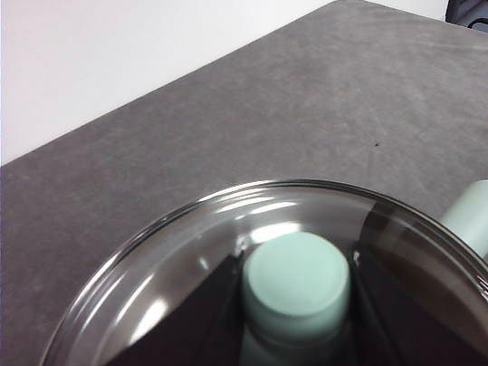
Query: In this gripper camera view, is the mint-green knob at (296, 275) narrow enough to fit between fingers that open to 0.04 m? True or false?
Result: true
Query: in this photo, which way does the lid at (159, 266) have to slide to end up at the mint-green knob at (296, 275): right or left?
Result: right
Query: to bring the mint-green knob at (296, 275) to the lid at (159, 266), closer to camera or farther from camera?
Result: farther
